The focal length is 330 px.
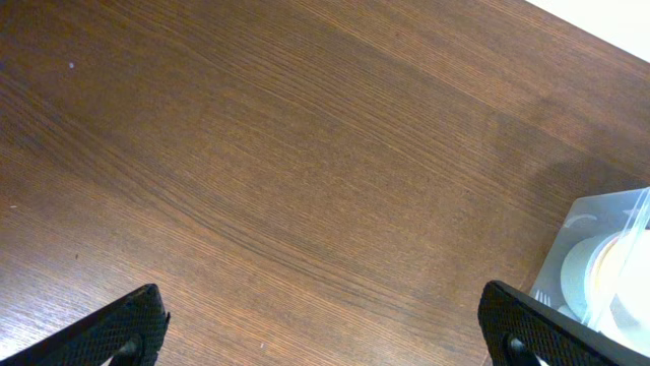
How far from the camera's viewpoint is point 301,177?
36.0 cm

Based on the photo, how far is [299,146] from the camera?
1.193 feet

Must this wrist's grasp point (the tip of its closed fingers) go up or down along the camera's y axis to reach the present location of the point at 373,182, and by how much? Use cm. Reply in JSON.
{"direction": "up", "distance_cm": 3.6}

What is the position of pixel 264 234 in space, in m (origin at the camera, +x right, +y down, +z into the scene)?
(-0.066, 0.053, 0.350)

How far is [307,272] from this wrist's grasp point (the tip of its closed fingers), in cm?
26.2

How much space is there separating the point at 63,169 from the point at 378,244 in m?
0.341

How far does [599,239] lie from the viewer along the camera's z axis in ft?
1.006

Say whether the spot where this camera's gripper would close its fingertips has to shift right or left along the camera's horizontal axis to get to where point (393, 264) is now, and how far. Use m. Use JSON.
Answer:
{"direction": "right", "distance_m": 0.073}

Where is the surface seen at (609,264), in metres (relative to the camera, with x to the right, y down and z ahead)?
(0.243, 0.069, 0.280)

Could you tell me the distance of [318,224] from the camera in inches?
14.01

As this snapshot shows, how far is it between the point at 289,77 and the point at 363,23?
0.359ft

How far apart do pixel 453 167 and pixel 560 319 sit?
325mm

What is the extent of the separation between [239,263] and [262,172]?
99 millimetres

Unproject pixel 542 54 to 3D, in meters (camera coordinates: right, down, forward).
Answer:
(0.266, -0.160, 0.401)

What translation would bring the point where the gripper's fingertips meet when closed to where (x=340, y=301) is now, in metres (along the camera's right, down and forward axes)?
(0.016, 0.090, 0.253)

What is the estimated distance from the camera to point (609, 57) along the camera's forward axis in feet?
1.340

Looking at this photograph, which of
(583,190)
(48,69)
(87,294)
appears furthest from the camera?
(583,190)

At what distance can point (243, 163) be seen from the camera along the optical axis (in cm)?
35.6

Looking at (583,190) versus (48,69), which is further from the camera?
(583,190)

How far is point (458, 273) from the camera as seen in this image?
1.189 ft

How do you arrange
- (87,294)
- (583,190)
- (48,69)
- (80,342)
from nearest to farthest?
(80,342)
(87,294)
(48,69)
(583,190)

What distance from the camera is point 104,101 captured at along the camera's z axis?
13.84 inches

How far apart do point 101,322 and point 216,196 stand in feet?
0.947

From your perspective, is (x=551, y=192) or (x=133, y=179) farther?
(x=551, y=192)

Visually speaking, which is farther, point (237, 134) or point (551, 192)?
point (551, 192)

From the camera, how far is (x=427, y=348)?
13.81 inches

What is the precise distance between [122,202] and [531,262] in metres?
0.452
